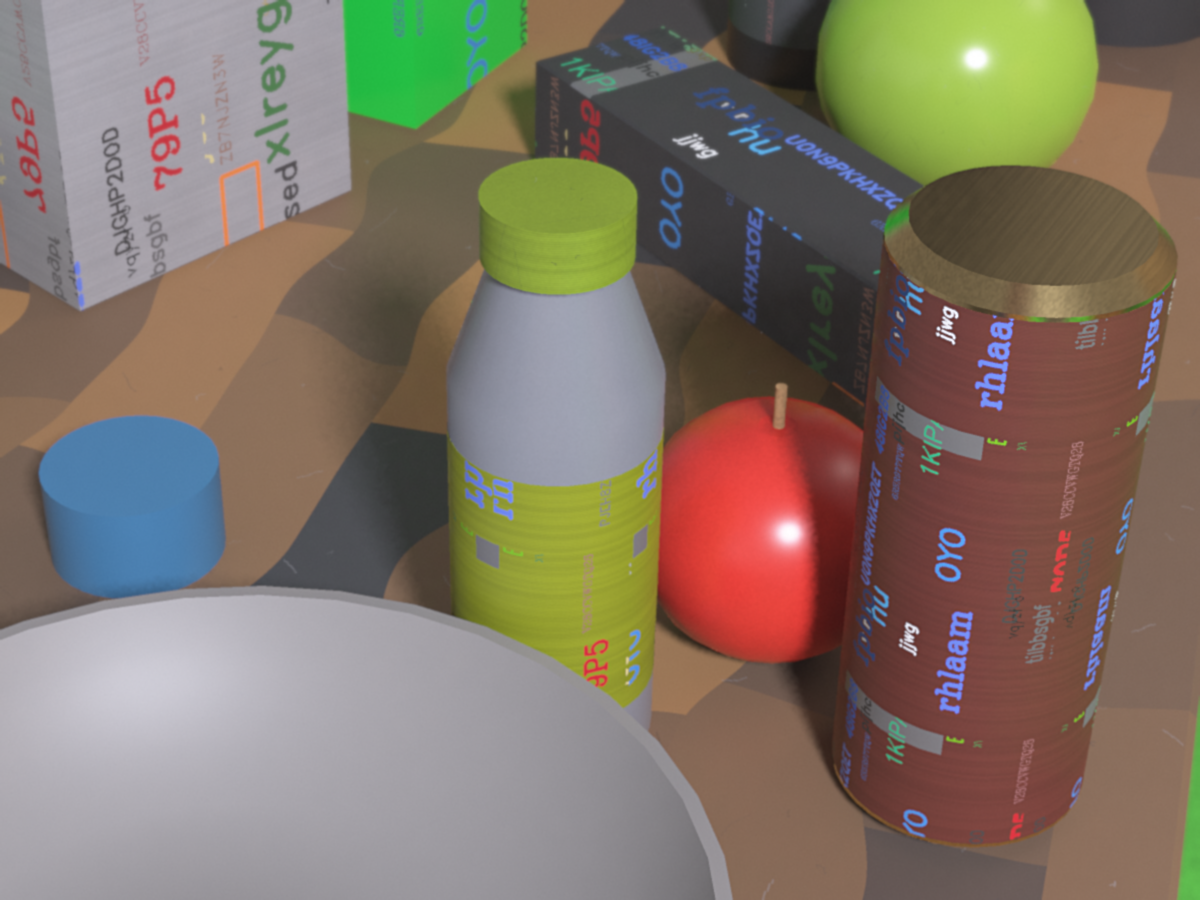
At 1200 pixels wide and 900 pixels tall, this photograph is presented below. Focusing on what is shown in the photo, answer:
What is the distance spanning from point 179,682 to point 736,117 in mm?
272

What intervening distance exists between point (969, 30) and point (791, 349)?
0.108 meters

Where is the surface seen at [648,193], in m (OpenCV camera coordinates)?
(0.014, -0.074, 0.670)

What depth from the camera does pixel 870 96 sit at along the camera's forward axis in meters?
0.672

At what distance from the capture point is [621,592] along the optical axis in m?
0.472

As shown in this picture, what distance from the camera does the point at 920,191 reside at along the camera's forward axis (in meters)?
0.431

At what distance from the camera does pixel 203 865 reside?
0.465m

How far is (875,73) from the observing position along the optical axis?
2.195 feet

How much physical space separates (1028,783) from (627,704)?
8.5 centimetres

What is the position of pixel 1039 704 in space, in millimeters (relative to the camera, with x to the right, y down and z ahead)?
(86, 50, 454)

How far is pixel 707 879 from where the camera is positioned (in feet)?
1.361

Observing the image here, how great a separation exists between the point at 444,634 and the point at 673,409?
0.516 ft

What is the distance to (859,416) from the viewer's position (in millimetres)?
611

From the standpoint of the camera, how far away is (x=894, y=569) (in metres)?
0.446

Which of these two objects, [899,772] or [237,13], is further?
[237,13]

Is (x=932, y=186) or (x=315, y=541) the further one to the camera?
(x=315, y=541)
